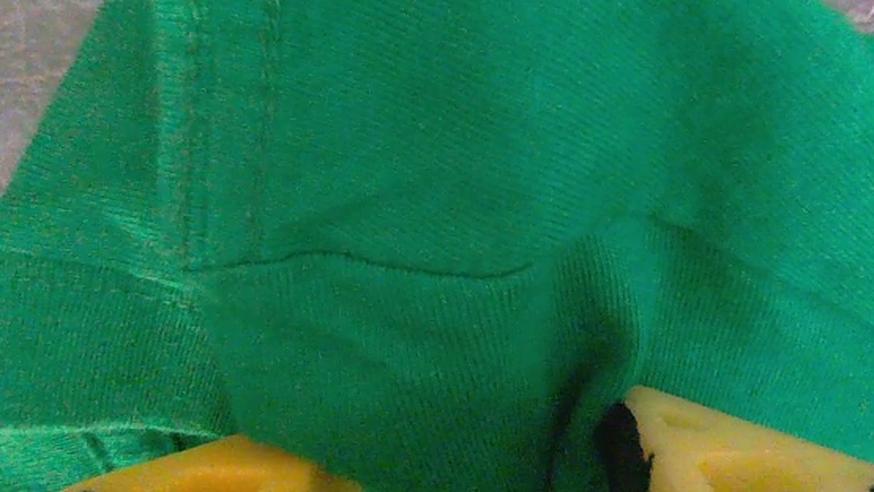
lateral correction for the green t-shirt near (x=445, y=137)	0.5cm to the left
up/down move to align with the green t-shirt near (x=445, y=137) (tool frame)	4.4cm up
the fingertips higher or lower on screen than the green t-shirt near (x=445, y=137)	lower
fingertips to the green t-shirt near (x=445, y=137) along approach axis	0.5cm
